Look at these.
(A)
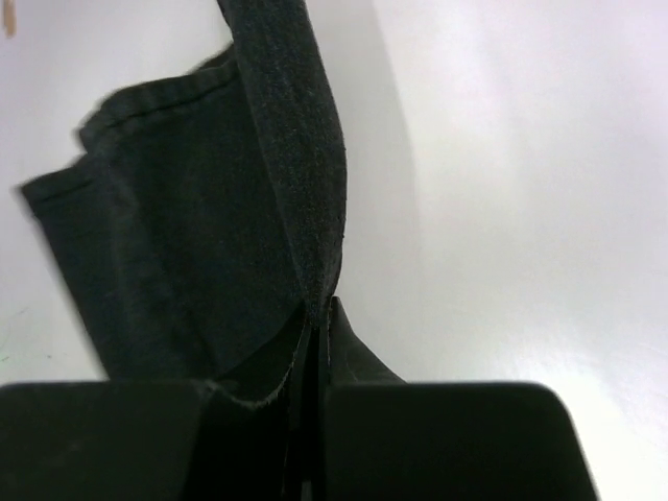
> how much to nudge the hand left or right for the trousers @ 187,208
7.4 centimetres left
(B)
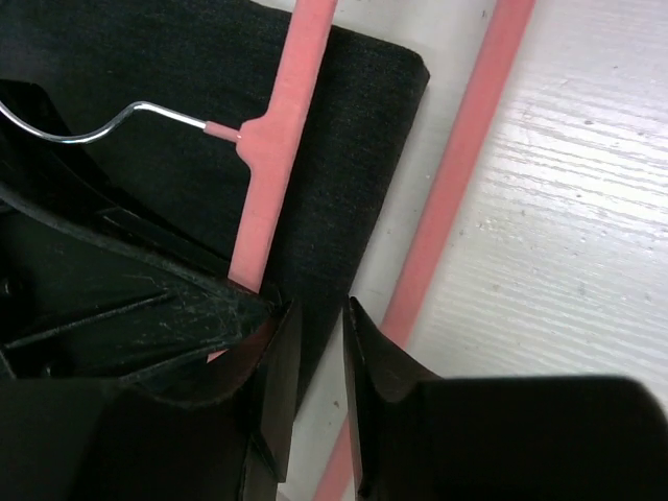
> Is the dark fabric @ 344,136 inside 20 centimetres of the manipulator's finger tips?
yes
